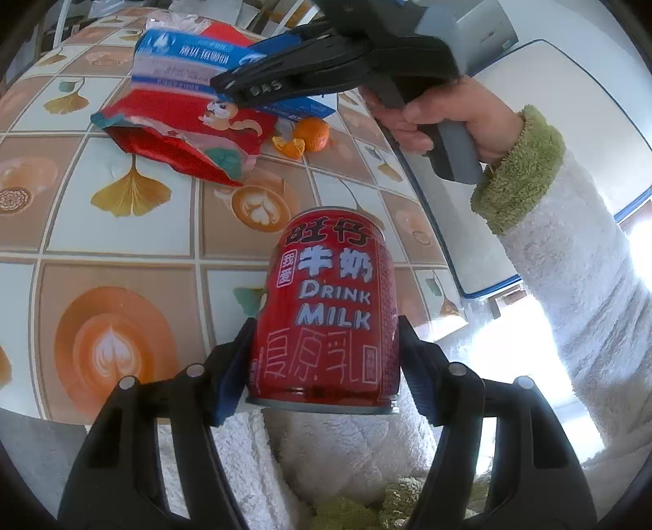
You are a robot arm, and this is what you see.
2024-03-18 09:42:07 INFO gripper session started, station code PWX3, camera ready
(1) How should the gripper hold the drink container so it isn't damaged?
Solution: Gently, around its sides, without crushing it.
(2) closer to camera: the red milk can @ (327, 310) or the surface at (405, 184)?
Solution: The red milk can @ (327, 310).
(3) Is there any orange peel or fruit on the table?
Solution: Yes, near the snack bag.
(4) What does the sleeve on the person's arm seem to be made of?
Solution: It seems to be made of soft, fluffy fleece.
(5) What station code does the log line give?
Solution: The log line gives the station code PWX3.
